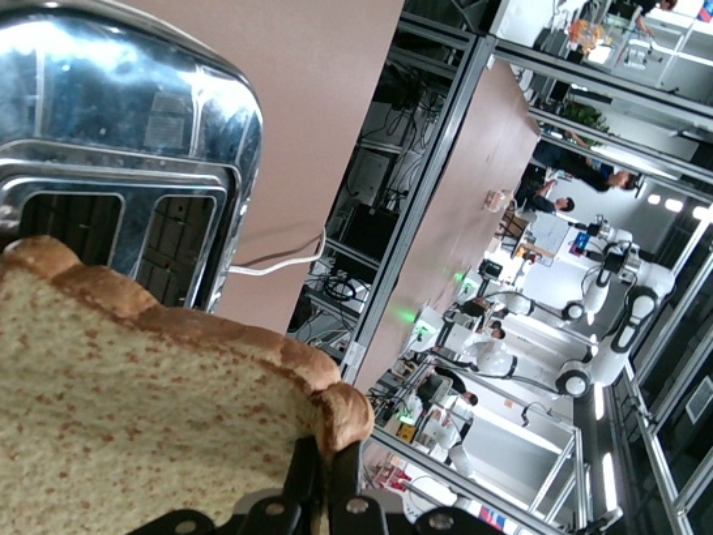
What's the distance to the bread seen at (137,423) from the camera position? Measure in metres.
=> 0.146 metres
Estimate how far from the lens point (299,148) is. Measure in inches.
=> 24.8 inches
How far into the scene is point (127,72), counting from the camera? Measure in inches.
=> 6.1 inches
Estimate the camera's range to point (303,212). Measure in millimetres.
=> 719 millimetres
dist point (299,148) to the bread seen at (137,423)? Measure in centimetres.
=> 52.2 centimetres
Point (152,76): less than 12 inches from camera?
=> yes
